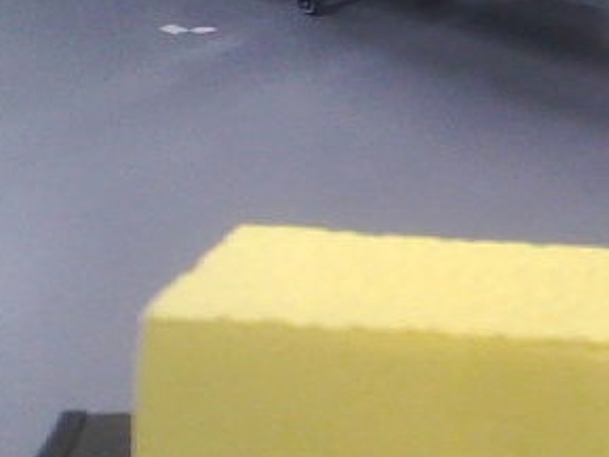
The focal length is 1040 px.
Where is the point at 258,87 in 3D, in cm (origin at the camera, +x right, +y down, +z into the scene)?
(-11.4, -35.1, 261.5)

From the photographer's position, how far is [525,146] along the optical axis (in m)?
2.360

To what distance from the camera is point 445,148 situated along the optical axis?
7.701 ft

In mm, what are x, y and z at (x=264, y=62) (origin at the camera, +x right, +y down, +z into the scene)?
(-104, -437, 2756)

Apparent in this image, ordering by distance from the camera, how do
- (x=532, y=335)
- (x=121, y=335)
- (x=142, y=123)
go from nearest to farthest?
1. (x=532, y=335)
2. (x=121, y=335)
3. (x=142, y=123)

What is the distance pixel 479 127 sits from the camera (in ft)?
8.014

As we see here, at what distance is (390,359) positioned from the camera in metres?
0.082

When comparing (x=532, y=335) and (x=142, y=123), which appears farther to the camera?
(x=142, y=123)

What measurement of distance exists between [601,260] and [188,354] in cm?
4.2

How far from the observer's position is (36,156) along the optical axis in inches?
90.47

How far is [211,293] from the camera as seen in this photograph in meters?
0.087

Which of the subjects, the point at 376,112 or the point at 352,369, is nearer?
the point at 352,369

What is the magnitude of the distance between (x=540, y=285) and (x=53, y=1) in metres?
3.194

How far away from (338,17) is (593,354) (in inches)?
118.76

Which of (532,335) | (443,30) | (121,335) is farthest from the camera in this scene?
(443,30)

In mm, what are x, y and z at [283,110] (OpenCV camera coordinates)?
(-50, -283, 2511)

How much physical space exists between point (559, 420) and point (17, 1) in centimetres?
322.1

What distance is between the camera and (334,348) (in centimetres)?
8.2

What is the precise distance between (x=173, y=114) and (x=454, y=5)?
1.107m

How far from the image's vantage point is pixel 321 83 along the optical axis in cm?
264.6

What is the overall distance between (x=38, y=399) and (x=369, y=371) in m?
1.627

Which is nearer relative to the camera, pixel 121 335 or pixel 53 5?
pixel 121 335

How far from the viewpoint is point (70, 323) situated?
70.93 inches
